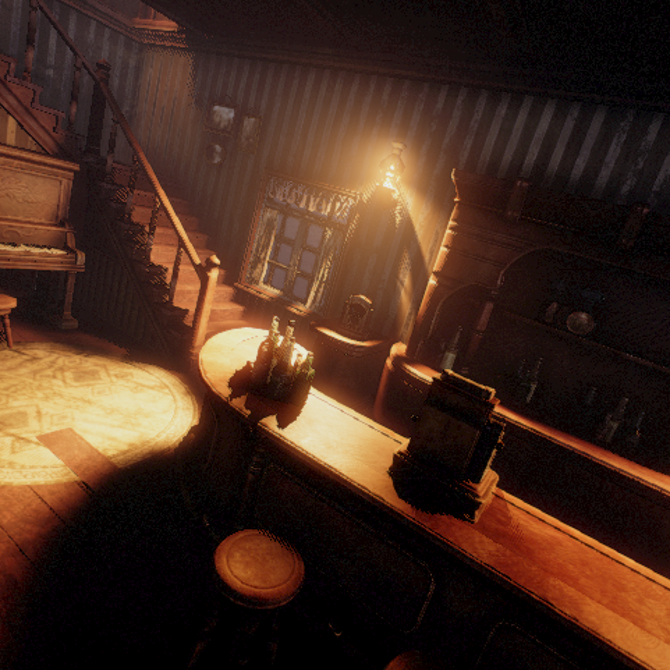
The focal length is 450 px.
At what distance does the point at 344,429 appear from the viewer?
271 centimetres

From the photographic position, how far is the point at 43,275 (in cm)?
546

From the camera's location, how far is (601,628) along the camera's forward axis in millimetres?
1702

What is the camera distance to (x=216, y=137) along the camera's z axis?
6.41 metres

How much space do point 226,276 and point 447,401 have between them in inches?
193

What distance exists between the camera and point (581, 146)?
4061 mm

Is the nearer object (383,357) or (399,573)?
(399,573)

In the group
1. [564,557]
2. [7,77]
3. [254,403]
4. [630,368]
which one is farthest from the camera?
[7,77]

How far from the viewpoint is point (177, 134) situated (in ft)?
22.4

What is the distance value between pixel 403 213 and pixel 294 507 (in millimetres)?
3590

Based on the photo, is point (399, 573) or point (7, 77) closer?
point (399, 573)

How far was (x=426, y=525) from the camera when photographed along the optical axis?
2016 mm

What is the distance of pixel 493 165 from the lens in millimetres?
4476

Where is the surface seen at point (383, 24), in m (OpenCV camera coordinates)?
(0.47, -2.93, 4.18)

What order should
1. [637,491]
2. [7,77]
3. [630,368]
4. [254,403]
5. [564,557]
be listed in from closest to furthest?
[564,557] < [254,403] < [637,491] < [630,368] < [7,77]

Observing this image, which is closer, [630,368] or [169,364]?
[630,368]

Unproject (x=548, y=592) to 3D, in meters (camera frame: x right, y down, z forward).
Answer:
(0.88, 1.06, 1.81)

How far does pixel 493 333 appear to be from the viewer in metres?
4.56

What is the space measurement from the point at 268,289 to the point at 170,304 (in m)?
1.34

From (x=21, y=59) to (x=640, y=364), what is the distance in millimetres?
8153

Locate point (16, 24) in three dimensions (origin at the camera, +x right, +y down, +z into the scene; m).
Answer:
(-4.08, -3.98, 5.78)

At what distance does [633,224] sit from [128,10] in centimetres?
751

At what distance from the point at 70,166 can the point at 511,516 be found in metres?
5.69
